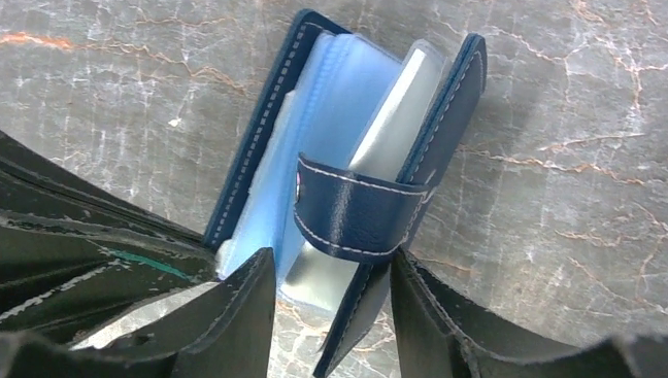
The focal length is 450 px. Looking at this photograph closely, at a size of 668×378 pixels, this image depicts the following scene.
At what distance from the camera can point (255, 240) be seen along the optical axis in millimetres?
147

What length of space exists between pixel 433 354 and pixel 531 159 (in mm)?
118

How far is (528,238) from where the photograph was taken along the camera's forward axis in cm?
17.8

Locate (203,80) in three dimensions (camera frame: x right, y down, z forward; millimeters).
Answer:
(-64, -53, 222)

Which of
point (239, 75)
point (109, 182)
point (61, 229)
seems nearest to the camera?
point (61, 229)

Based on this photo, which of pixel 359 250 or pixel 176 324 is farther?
pixel 359 250

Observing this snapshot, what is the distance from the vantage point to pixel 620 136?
168mm

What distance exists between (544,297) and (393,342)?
66mm

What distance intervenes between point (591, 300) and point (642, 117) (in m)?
0.07

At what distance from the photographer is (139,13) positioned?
234 millimetres

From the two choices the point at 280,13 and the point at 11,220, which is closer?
the point at 11,220

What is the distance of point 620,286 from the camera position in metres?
0.17

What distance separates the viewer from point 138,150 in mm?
234

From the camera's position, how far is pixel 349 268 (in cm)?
13.6

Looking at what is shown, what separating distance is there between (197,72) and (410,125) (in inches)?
5.36

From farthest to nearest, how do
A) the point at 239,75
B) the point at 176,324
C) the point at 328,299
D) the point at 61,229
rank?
the point at 239,75 > the point at 328,299 > the point at 61,229 > the point at 176,324

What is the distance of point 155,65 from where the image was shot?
23.1 centimetres

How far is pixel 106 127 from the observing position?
241 millimetres

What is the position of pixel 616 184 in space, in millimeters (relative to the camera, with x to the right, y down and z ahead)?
(108, -2, 168)

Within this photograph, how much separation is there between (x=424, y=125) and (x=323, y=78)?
3.2cm

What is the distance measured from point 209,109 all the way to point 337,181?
0.419ft

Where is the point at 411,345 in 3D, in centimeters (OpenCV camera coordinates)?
(1.9, 3.9, 11.0)

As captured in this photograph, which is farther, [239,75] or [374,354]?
[239,75]
